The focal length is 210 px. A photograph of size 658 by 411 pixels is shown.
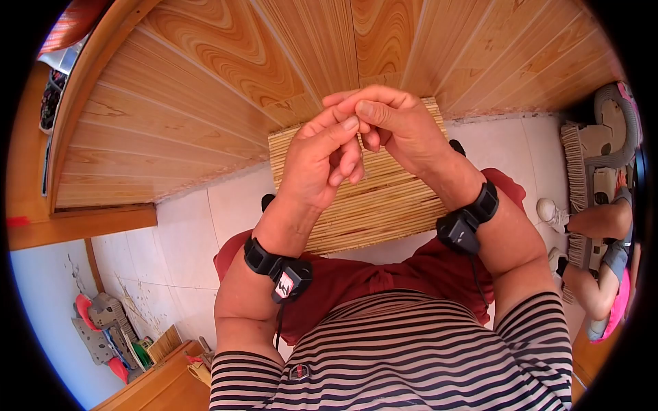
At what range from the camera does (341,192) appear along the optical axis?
18.99 inches

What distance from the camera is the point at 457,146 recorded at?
0.646m

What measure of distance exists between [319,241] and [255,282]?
26.6 cm

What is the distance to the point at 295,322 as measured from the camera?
0.366 meters

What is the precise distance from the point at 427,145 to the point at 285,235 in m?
0.176

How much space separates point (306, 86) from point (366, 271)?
0.389 m

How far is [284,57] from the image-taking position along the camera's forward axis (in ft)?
0.787

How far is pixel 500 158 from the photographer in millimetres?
643

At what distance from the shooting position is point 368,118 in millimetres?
183

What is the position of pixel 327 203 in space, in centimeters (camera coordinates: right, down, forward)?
(-0.1, 0.7, 23.6)

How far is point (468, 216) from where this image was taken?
20.6 cm

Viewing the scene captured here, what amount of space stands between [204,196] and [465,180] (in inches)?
39.43

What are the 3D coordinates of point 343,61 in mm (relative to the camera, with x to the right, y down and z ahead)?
(24, -208, 276)

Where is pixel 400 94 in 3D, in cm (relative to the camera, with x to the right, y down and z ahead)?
(7.2, -10.1, 18.4)

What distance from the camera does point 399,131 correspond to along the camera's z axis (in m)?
0.182

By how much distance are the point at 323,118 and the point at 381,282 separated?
1.083 ft

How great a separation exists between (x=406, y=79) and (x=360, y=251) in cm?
56.9

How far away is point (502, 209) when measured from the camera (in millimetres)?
191
